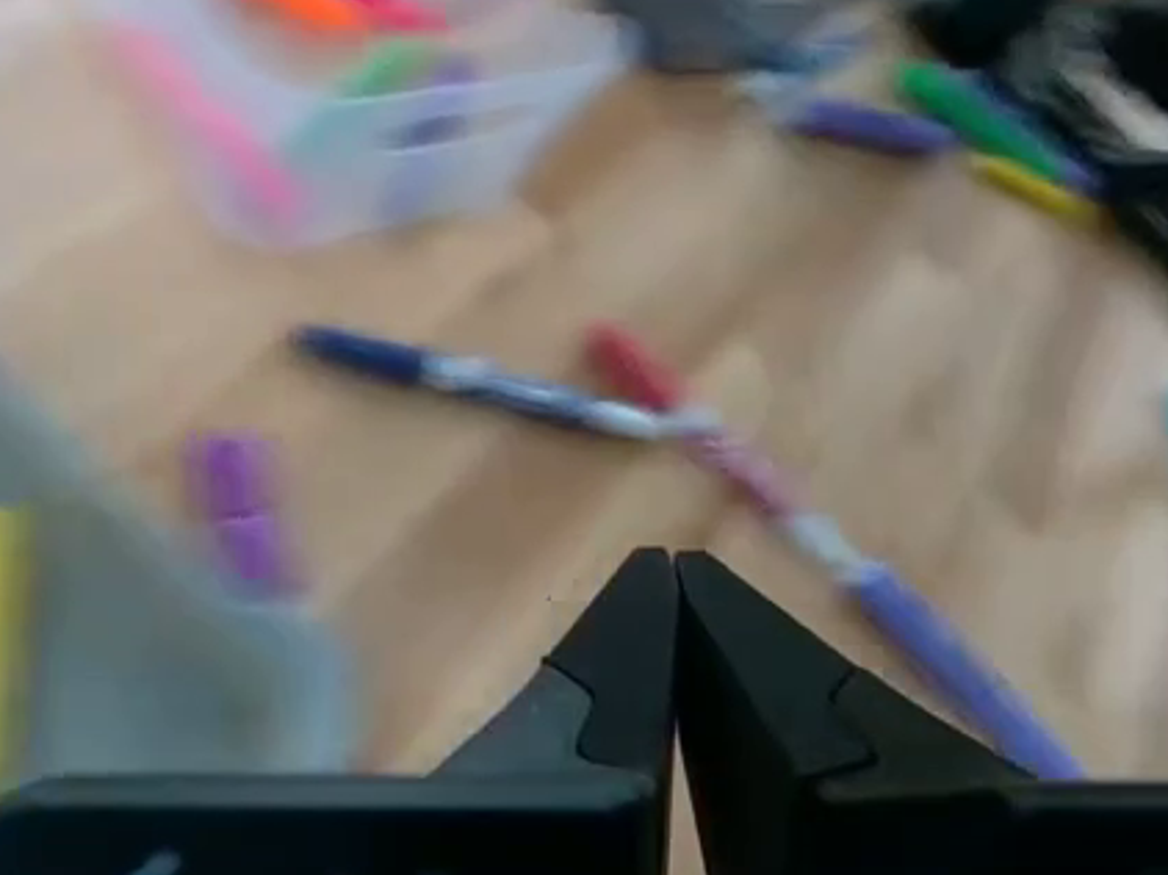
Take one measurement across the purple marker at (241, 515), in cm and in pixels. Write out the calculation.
Actual span ≈ 4.9 cm
Opposite edges: (220, 436), (262, 594)
Span in pixels = √((262 − 220)² + (594 − 436)²) = 163 px
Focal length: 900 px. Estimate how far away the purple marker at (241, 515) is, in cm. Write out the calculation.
Depth = focal length × actual span ÷ span in pixels = 900 × 4.9 ÷ 163 = 27.1 cm
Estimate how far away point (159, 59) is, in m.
0.313
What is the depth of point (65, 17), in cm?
30.3
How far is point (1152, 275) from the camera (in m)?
0.599
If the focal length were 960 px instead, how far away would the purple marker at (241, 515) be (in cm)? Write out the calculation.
Depth = focal length × actual span ÷ span in pixels = 960 × 4.9 ÷ 163 = 28.9 cm
